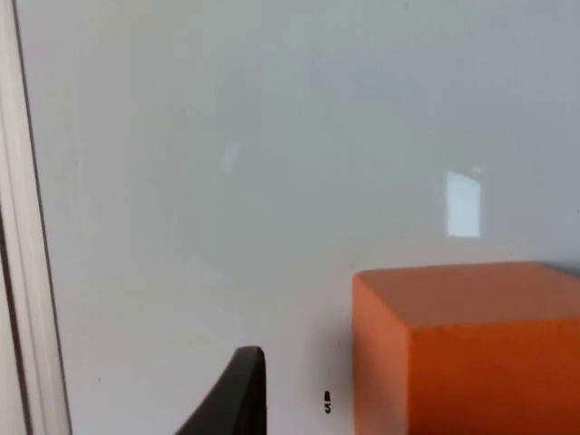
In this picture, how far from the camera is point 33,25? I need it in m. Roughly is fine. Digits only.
0.14
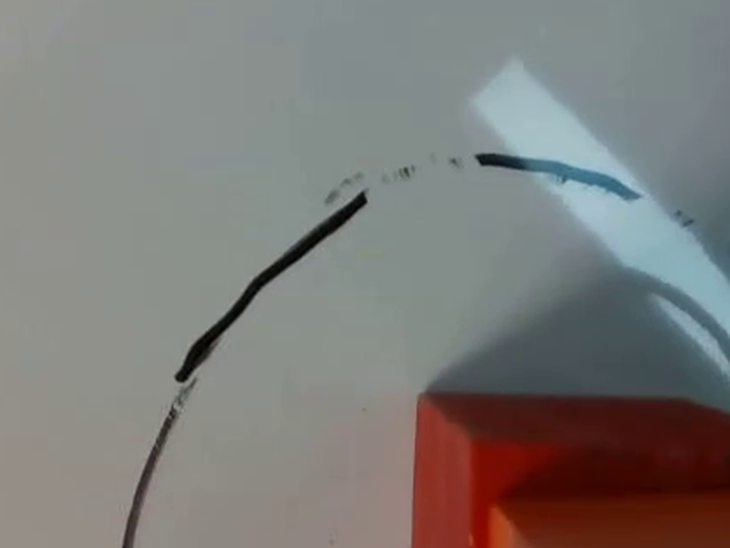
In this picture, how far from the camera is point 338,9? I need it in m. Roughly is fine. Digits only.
0.19
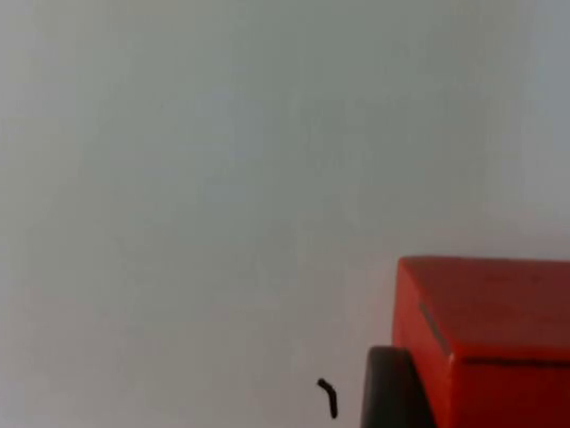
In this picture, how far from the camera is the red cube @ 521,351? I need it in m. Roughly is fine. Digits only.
0.09
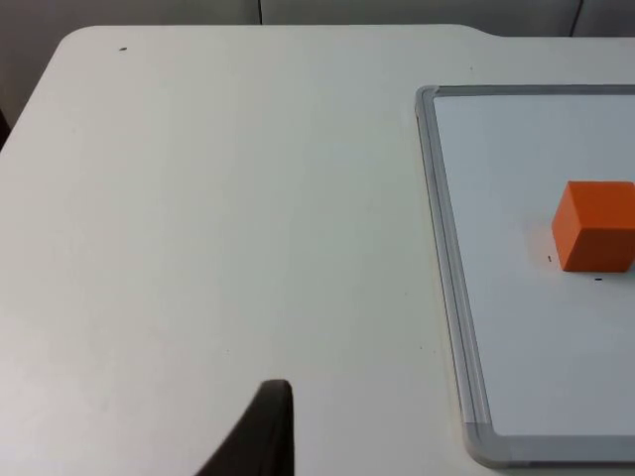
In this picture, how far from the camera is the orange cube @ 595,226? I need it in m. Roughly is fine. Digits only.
0.44
